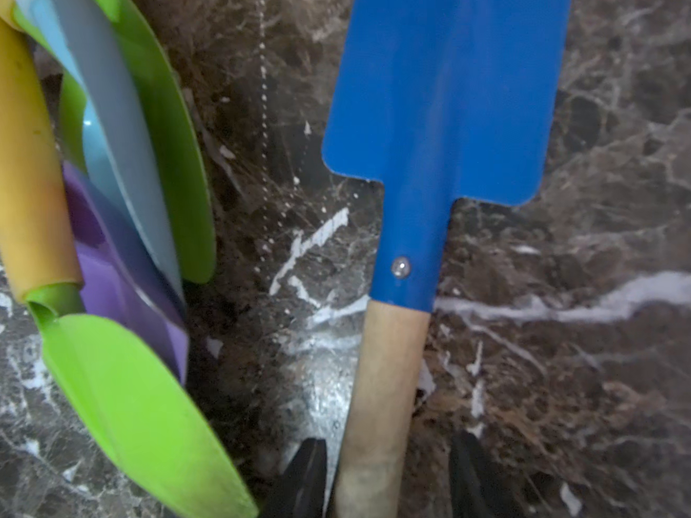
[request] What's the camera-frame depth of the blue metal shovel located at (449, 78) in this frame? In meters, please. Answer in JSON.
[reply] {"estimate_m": 0.093}
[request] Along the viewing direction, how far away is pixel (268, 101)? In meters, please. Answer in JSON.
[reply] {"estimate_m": 0.122}
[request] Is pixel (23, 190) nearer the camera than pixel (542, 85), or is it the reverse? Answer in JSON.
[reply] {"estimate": "pixel (542, 85)"}
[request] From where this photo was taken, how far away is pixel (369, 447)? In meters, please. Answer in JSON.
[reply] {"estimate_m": 0.089}
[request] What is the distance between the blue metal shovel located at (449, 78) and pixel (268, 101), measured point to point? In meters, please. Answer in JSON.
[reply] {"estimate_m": 0.061}
